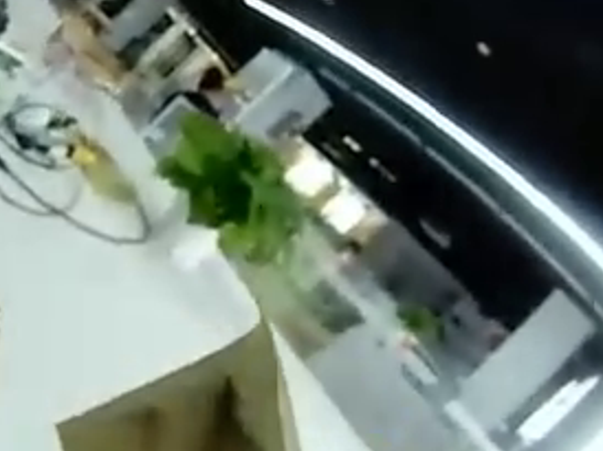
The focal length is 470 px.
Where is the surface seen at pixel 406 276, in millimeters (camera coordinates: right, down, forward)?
(1343, 633, 5868)

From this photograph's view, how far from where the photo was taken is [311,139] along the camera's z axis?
19.772ft

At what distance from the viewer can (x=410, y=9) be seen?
3.47 meters

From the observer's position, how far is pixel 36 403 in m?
0.36

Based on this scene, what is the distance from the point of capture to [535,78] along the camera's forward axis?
289.0 centimetres

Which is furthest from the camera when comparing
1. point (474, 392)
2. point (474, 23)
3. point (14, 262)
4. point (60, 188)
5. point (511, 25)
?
point (474, 392)

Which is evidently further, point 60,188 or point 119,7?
point 119,7

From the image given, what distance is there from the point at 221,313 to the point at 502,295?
5432 millimetres

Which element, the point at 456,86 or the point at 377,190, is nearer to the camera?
the point at 456,86

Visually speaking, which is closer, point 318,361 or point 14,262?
point 14,262

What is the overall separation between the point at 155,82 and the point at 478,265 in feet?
15.87

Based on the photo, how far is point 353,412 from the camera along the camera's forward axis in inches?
44.49

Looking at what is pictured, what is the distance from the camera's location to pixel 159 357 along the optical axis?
0.62m

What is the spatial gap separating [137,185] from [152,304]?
1.665 feet

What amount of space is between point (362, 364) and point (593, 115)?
2567mm

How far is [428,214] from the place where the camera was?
5920 millimetres

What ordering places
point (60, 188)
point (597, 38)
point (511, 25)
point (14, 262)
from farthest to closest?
point (511, 25) → point (597, 38) → point (60, 188) → point (14, 262)

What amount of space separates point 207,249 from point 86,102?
2.367 feet

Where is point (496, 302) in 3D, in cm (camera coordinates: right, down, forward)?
(251.5, 94.0, 559.6)

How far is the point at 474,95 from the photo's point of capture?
3733 mm

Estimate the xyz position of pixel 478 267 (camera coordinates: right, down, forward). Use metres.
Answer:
(2.292, 0.499, 5.728)

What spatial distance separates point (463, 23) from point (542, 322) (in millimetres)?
4031

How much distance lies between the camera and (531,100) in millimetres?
3126
